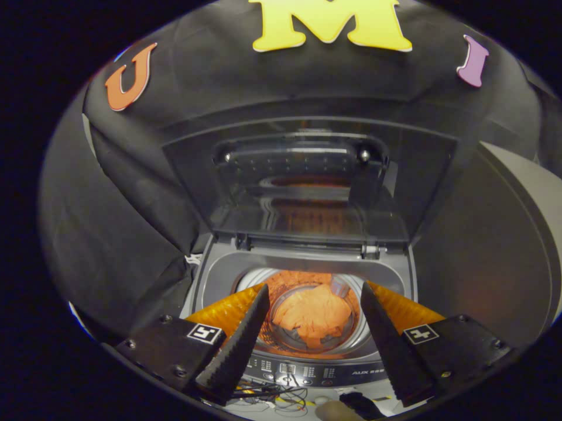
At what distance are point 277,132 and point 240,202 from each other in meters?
0.12

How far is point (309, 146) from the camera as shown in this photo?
17.6 cm

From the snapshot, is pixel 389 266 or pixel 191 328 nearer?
pixel 191 328

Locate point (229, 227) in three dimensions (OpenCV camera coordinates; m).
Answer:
(-0.087, 0.031, 0.309)

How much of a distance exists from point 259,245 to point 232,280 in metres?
0.11

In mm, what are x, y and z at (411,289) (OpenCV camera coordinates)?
(186, 137, 206)

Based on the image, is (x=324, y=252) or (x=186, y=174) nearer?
(x=186, y=174)

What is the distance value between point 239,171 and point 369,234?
204mm

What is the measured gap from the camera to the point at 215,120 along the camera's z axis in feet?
1.45

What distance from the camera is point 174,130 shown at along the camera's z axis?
1.524 ft

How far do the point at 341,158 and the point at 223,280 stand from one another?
308 millimetres

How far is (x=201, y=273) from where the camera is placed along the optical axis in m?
0.30

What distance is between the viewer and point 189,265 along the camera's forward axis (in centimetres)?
100.0

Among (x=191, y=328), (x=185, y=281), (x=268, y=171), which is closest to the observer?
(x=191, y=328)

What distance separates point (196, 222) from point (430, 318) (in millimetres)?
1041

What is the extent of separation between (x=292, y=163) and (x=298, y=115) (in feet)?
1.02

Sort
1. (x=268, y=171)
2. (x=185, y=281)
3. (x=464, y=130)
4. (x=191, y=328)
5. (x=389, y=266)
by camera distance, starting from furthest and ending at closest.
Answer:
1. (x=185, y=281)
2. (x=464, y=130)
3. (x=389, y=266)
4. (x=268, y=171)
5. (x=191, y=328)

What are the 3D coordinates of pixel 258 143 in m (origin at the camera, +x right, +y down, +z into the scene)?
(-0.026, -0.079, 0.185)

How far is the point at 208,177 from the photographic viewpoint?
0.750 ft

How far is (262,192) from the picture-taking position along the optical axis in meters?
0.23

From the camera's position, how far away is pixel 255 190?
0.766 feet

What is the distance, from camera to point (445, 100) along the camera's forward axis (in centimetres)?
26.7
